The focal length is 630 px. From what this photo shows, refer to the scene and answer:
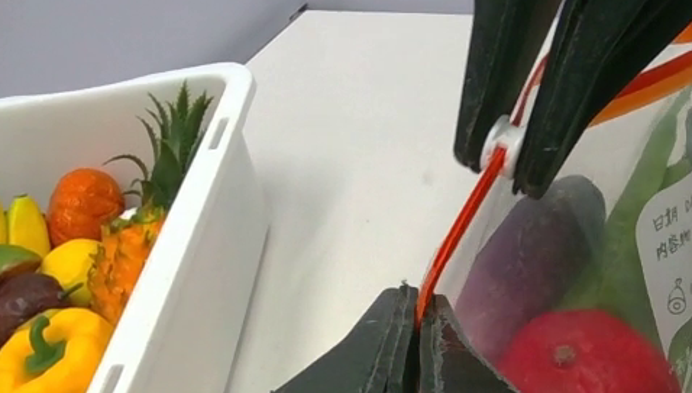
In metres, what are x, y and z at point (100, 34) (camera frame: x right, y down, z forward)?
(-0.264, -0.176, 0.744)

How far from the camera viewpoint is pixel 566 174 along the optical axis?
0.590ft

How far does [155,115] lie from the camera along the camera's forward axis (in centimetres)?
55.1

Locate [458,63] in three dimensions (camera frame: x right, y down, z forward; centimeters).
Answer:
(13.5, -15.8, 74.4)

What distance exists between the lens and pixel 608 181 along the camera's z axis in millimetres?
183

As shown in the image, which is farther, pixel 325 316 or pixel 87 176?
pixel 87 176

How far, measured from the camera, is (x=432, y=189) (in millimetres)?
580

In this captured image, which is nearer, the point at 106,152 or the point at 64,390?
the point at 64,390

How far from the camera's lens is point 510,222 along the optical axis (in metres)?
0.174

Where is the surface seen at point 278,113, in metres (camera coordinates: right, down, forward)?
(-0.074, -0.094, 0.752)

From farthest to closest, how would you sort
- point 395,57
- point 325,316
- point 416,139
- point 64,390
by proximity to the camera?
1. point 395,57
2. point 416,139
3. point 325,316
4. point 64,390

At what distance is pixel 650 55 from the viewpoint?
15.9 cm

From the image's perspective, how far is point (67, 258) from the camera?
0.513m

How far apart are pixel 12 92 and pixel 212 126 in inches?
12.49

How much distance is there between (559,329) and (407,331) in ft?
0.299

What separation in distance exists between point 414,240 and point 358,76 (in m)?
0.307

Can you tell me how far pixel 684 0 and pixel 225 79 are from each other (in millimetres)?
405

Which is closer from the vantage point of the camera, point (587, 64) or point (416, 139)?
point (587, 64)

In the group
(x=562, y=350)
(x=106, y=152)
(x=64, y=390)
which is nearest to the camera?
(x=562, y=350)

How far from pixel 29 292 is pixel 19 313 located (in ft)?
0.057

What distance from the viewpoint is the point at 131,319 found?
0.333 metres

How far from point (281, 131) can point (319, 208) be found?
15.6 cm

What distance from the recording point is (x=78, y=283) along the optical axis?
49.8 centimetres
